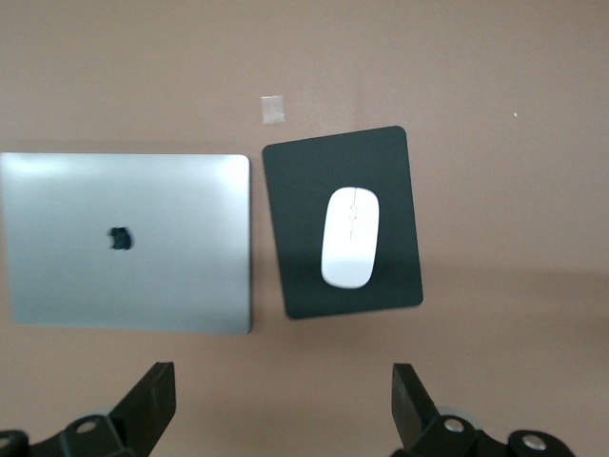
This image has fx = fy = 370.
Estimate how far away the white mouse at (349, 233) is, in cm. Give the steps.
True span ≈ 11.6 cm
Endpoints: (344, 288), (355, 187)
Apparent span = √((355 − 344)² + (288 − 187)²) = 102 px
Distance from the camera = focal length × true span / apparent span = 370 × 11.6 / 102 = 42.1 cm
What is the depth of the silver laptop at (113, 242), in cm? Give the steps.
True span ≈ 30.2 cm
Endpoints: (6, 242), (249, 244)
Apparent span = √((249 − 6)² + (244 − 242)²) = 243 px
Distance from the camera = focal length × true span / apparent span = 370 × 30.2 / 243 = 46.0 cm
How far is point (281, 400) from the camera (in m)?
0.46
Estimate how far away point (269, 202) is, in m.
0.43
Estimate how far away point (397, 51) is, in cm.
39.8
